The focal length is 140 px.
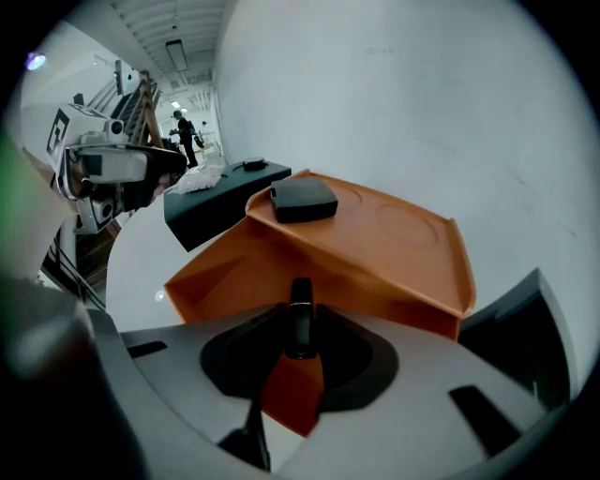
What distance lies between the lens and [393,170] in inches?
8.54

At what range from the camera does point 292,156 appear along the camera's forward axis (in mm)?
496

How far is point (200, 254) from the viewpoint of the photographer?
0.126 meters

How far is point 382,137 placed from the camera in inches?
8.10

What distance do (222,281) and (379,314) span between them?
186mm

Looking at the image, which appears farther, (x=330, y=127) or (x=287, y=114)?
(x=287, y=114)

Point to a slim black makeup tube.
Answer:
(301, 322)

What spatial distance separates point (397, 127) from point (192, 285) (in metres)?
0.370

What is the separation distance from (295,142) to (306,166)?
10.1cm

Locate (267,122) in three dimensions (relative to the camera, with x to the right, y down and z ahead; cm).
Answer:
(-15.8, -55.4, 55.7)

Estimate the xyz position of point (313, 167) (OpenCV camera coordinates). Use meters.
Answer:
(0.040, -0.222, 0.415)

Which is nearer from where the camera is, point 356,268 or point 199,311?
point 356,268

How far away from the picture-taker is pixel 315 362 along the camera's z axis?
0.356 feet

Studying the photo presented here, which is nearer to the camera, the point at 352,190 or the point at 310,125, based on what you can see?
the point at 352,190

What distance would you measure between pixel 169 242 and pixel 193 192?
0.394 ft

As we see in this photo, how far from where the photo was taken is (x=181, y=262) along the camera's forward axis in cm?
19.3

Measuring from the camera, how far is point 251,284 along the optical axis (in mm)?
160

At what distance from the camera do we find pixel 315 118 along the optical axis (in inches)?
12.52
